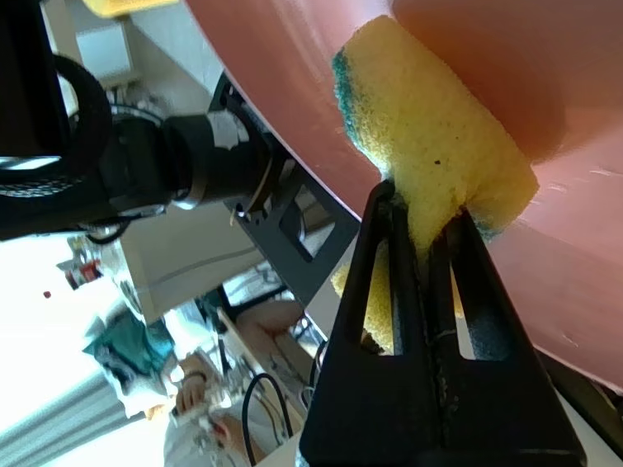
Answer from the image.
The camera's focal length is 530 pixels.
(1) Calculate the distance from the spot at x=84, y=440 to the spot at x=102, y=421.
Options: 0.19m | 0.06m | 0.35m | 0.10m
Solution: 0.19m
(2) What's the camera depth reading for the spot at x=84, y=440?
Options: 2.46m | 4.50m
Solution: 4.50m
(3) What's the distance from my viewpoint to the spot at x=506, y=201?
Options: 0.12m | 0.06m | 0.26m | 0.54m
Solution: 0.12m
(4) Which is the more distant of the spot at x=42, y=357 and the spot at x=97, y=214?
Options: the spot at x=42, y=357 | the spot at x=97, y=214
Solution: the spot at x=42, y=357
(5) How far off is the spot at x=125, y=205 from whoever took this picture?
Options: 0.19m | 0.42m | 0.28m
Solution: 0.42m
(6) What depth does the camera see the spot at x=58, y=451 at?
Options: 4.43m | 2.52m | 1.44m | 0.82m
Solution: 4.43m
